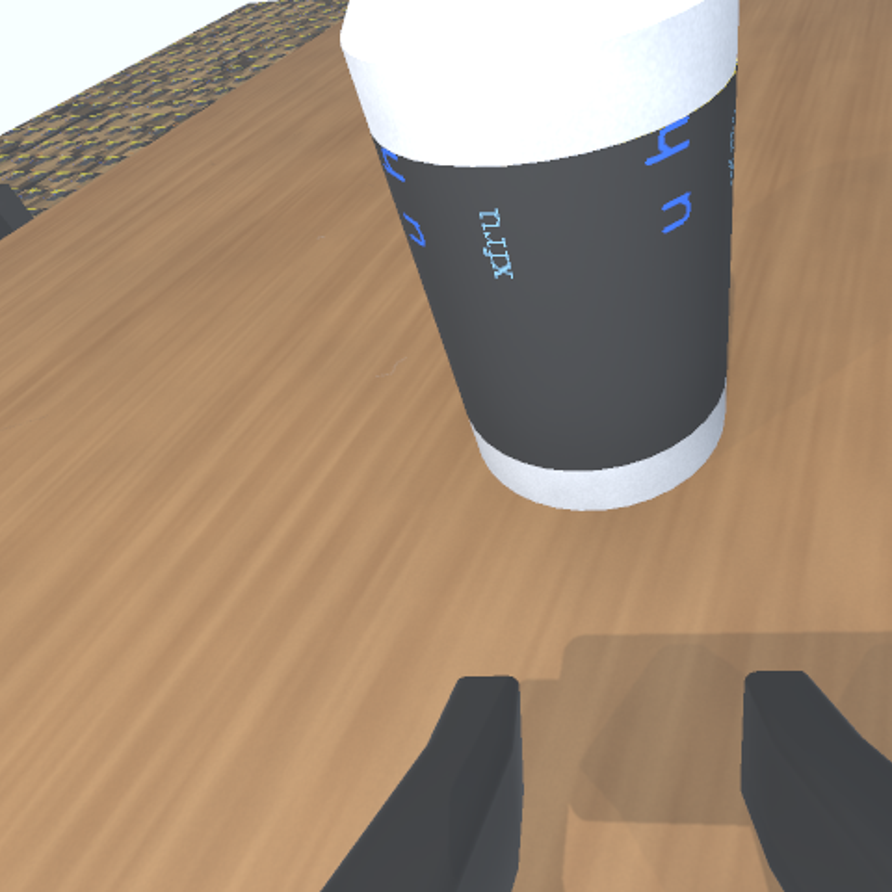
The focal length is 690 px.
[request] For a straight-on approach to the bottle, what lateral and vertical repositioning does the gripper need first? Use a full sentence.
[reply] The alignment correction needed for the bottle in the end effector's frame is 1.0 centimeters to the left and 7.9 centimeters up.
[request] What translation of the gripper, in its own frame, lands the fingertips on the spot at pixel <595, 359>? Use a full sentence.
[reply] Expressed in the hand's own frame, the displacement to the spot at pixel <595, 359> is 0.4 centimeters to the left, 5.5 centimeters up and 4.0 centimeters forward.
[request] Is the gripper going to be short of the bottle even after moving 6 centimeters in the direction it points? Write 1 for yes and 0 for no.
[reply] 0
